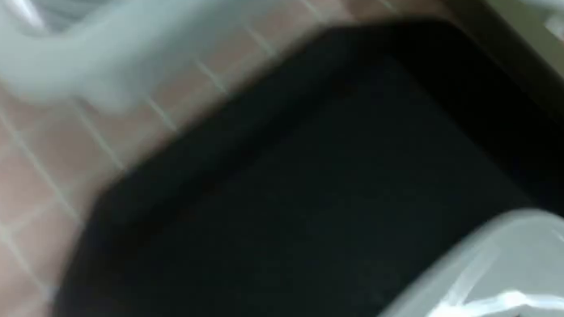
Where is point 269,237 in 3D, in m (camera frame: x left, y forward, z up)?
(0.008, 0.438, -0.047)

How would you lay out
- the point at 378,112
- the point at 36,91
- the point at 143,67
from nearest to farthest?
the point at 36,91 < the point at 143,67 < the point at 378,112

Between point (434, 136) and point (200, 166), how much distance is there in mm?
148

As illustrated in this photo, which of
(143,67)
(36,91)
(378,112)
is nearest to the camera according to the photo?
(36,91)

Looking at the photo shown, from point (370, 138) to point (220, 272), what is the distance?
0.407 feet

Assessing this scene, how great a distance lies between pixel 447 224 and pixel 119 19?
0.234 meters

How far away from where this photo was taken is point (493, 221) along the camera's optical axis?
0.443 m

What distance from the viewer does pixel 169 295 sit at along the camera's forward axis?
427mm

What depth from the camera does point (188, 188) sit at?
0.423m

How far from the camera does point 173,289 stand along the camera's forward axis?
1.403ft

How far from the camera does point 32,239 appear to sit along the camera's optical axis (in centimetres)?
43.6

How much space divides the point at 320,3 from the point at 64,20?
169 millimetres

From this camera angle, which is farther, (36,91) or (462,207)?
(462,207)

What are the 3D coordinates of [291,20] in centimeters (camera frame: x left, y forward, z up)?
(-0.6, 47.9, 8.9)

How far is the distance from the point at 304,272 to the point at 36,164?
179mm

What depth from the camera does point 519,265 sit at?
1.412ft

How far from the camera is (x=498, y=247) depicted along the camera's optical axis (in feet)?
1.402

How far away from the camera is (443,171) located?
453 millimetres

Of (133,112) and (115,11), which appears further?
(133,112)

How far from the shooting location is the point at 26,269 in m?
0.431

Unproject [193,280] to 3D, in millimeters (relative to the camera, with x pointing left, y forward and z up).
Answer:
(52, 430, -72)

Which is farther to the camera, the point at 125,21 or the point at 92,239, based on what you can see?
the point at 92,239

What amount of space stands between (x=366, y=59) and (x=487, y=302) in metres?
0.162
